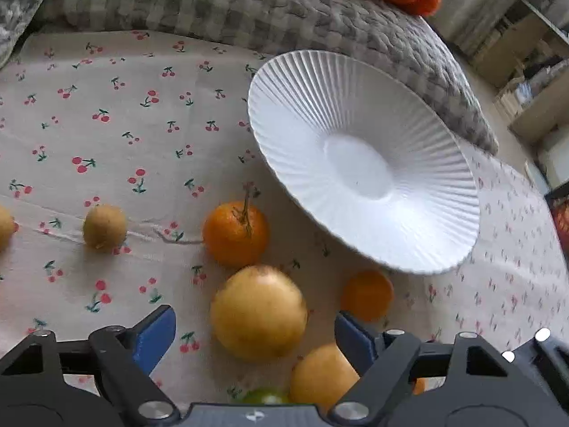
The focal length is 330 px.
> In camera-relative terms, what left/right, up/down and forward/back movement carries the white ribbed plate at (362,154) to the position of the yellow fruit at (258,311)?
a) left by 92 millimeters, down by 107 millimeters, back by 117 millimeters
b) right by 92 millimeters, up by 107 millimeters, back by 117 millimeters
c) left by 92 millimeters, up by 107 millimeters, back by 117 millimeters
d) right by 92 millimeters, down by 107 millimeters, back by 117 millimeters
a) left by 92 millimeters, down by 107 millimeters, back by 117 millimeters
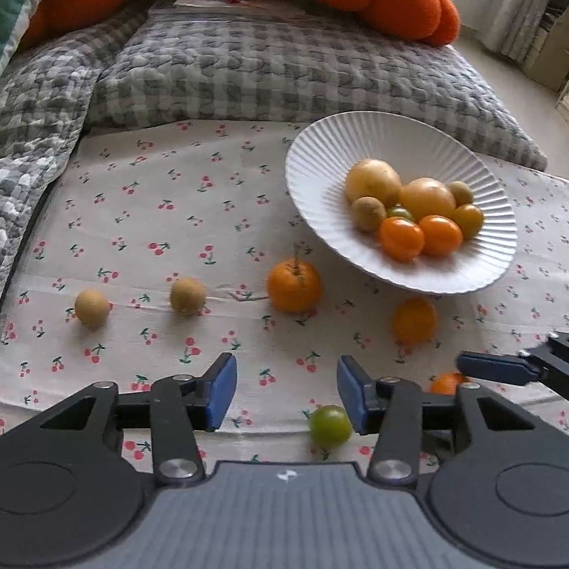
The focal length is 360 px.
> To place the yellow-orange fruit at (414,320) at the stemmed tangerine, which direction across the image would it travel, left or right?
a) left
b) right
a) left
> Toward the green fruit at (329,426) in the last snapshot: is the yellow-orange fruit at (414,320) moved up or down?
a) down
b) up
a) down
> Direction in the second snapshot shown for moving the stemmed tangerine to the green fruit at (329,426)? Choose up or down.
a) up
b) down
b) down
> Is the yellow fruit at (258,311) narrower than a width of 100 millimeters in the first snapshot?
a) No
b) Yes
b) Yes
